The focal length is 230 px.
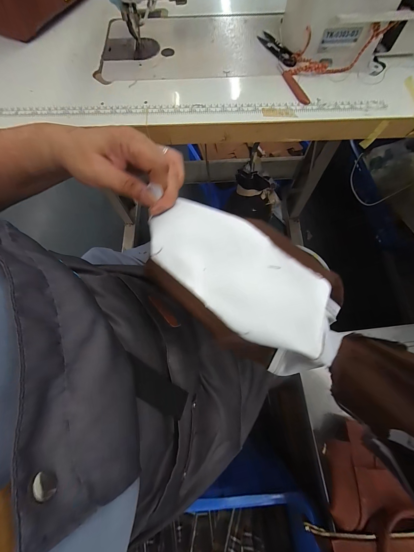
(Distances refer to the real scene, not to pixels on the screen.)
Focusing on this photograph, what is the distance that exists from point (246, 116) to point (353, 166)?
58.6cm

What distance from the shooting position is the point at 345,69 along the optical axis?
0.388m

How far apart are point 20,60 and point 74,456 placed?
0.634 meters

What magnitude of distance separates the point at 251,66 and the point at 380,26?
0.189 metres

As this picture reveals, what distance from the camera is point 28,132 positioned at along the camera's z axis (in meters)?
0.227

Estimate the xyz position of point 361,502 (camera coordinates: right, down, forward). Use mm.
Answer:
(240, 352, 359)

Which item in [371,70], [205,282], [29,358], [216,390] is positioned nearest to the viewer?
[29,358]

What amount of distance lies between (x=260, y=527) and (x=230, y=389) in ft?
1.915

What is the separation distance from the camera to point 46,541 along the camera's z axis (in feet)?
0.377

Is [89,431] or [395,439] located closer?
[89,431]

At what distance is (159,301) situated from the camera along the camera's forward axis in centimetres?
37.8

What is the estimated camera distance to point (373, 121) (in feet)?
1.171

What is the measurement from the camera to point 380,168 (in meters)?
0.714

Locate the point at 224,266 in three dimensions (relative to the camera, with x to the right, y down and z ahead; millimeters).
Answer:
(17, -9, 231)

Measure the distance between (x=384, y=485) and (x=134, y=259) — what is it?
1.852 feet

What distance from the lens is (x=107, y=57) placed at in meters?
0.406

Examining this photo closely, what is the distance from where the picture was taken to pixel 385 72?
379 millimetres

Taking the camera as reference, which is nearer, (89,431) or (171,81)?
(89,431)

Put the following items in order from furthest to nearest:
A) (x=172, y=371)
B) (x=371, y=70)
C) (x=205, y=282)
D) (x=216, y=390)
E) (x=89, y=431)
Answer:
1. (x=371, y=70)
2. (x=216, y=390)
3. (x=172, y=371)
4. (x=205, y=282)
5. (x=89, y=431)

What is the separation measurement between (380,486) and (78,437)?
1.540 feet

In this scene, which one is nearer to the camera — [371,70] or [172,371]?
[172,371]

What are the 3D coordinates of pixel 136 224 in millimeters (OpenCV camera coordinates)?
(-358, -262, 1181)

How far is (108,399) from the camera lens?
0.178 m
